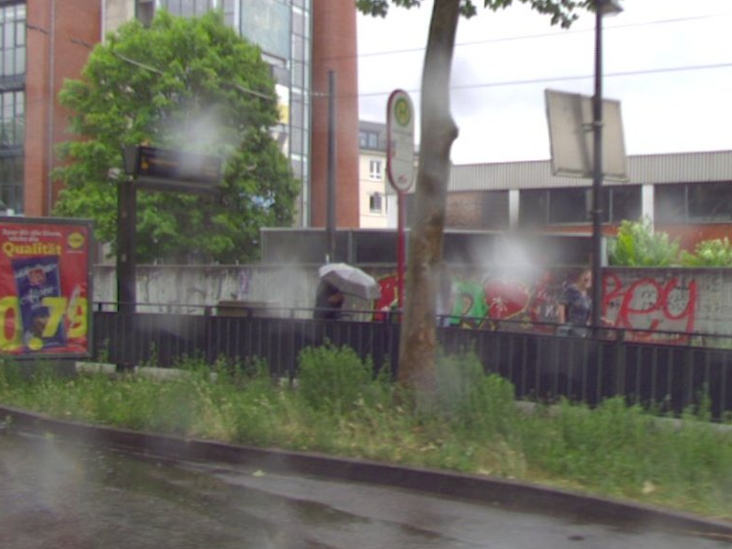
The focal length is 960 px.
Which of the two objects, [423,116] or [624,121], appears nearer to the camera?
[423,116]

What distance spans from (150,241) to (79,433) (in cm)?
2780

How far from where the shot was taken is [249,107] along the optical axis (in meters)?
39.2

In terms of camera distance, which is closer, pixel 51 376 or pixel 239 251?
pixel 51 376

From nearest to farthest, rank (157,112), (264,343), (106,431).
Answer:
1. (106,431)
2. (264,343)
3. (157,112)

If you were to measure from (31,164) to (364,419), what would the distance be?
40.0 m

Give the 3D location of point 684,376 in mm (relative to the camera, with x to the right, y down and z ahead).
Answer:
(3190, 990, 9309)

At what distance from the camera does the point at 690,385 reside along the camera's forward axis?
9.27 m

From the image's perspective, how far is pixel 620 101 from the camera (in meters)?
10.3

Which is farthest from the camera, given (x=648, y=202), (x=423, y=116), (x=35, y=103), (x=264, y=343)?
(x=35, y=103)

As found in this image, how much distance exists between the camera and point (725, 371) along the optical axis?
9.06m

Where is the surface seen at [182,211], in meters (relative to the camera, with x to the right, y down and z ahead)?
(-7.09, -2.41, 38.17)

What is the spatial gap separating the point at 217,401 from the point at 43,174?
37.3 m

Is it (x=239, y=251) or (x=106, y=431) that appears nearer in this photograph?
(x=106, y=431)

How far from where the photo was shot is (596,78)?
9.80 metres

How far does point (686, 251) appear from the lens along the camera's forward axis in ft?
68.9

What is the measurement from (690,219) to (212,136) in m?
20.4

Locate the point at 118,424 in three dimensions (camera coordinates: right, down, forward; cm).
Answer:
(-246, 147, 990)

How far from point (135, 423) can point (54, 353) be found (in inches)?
159

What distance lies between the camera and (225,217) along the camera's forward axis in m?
39.1

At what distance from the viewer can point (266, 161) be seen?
39.4m

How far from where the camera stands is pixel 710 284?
19.9 metres

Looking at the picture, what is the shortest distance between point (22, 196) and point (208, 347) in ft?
117
